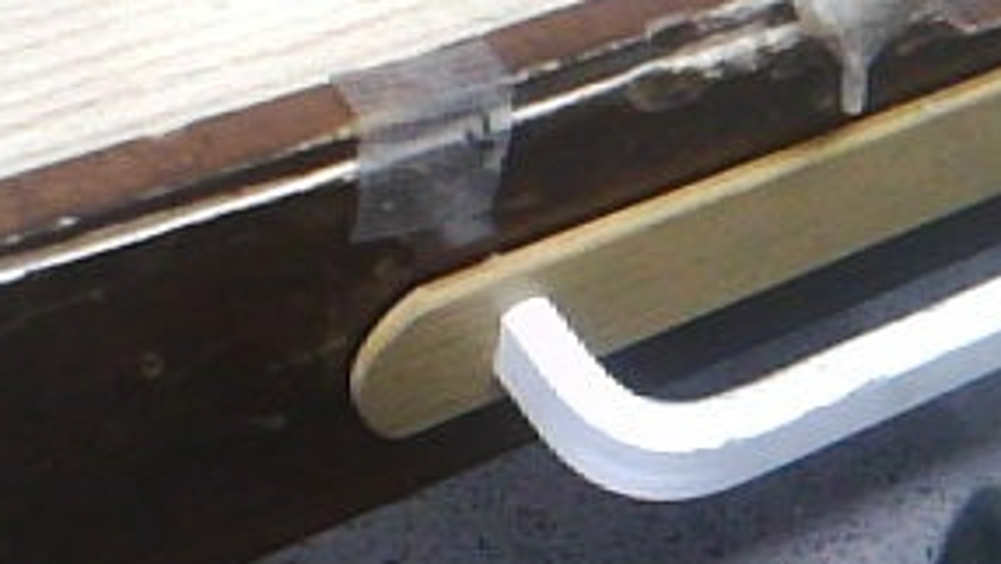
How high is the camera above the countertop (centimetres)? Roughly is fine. 31
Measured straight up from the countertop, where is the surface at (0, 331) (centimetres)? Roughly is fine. 17
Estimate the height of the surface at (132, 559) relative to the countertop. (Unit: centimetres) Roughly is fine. 12
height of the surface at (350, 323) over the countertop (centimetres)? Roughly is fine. 15
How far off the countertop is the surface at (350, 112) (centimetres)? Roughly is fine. 18
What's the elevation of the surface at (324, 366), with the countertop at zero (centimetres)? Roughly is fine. 15
